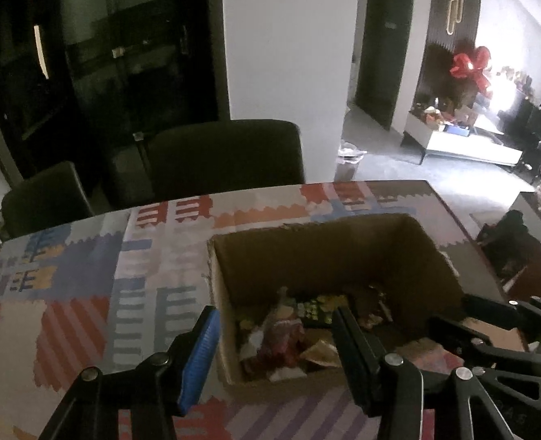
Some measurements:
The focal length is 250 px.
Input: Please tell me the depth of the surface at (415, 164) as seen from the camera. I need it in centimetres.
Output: 200.9 centimetres.
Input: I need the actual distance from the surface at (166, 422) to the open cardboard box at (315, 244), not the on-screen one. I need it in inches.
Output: 9.3 inches.
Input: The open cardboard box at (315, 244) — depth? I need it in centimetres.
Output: 26.8 centimetres.
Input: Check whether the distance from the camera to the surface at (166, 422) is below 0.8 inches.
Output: Nope.
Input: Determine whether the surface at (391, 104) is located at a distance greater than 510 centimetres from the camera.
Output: Nope.
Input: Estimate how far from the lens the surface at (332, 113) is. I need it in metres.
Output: 1.228 metres.
